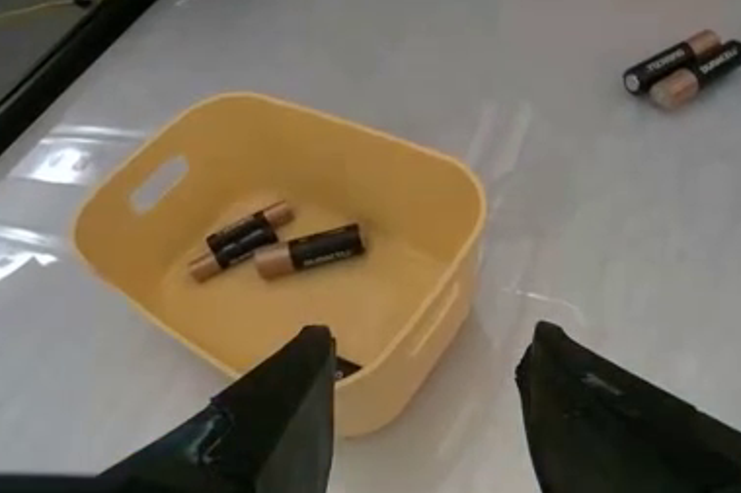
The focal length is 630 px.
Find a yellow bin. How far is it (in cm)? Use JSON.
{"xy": [252, 151], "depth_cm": 30.1}
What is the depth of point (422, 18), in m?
0.400
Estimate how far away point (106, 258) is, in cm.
26.2
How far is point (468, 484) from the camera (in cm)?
21.5
